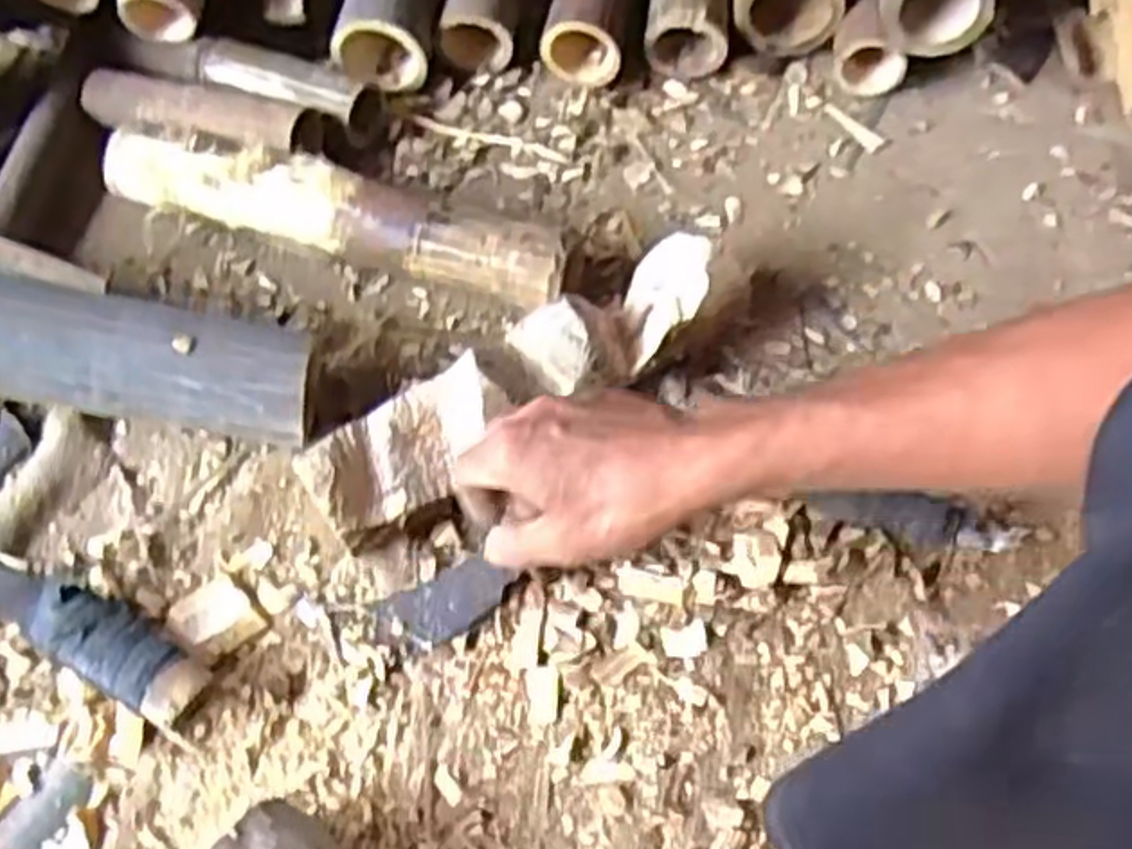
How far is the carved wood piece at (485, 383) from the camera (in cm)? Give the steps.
Opposite edges: (321, 512), (716, 268)
Real size ≈ 28.6 cm
Size in the image = sqrt((716 - 321)^2 + (512 - 268)^2) = 464 px
Focal length ≈ 1110 px
Distance = focal length * real size / size in the image = 1110 * 28.6 / 464 = 68.4 cm
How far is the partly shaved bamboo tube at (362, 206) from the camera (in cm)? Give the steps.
Opposite edges: (106, 145), (563, 273)
Real size ≈ 33.1 cm
Size in the image = sqrt((563 - 106)^2 + (273 - 145)^2) = 475 px
Distance = focal length * real size / size in the image = 1110 * 33.1 / 475 = 77.3 cm
